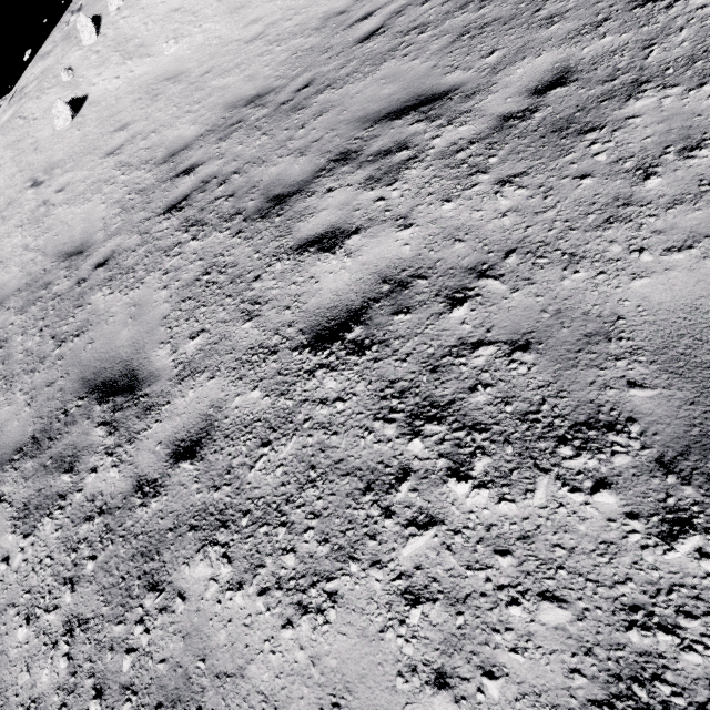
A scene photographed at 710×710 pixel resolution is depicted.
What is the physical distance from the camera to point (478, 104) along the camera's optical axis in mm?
3291

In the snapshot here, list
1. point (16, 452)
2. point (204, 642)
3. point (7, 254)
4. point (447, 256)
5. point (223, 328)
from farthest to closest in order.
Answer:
point (7, 254) > point (16, 452) > point (223, 328) > point (447, 256) > point (204, 642)

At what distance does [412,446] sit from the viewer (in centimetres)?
185

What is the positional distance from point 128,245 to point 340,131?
339 centimetres

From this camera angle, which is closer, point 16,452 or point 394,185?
point 394,185

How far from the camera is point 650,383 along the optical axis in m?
1.53

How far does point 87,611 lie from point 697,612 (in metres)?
3.04

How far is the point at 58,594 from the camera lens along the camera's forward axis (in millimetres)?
2340

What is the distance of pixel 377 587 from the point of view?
1.57 metres

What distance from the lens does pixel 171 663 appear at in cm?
180

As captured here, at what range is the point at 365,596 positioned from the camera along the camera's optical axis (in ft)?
5.17

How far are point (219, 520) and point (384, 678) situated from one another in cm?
122

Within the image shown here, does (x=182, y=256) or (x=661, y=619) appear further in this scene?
(x=182, y=256)

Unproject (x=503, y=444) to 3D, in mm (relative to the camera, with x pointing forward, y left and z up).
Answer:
(1660, -693, -418)

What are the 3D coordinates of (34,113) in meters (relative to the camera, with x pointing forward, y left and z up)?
(11.03, 9.95, 7.50)

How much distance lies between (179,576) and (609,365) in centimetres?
255

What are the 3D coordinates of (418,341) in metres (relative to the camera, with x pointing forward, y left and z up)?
(2.20, -0.39, 0.09)

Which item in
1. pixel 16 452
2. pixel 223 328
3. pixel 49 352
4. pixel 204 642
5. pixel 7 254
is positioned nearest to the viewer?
pixel 204 642

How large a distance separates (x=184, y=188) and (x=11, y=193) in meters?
6.85

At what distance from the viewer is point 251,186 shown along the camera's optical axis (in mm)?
4414

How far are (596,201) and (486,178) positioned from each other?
84 centimetres

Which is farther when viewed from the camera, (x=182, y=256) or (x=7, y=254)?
(x=7, y=254)

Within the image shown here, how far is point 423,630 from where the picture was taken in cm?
142
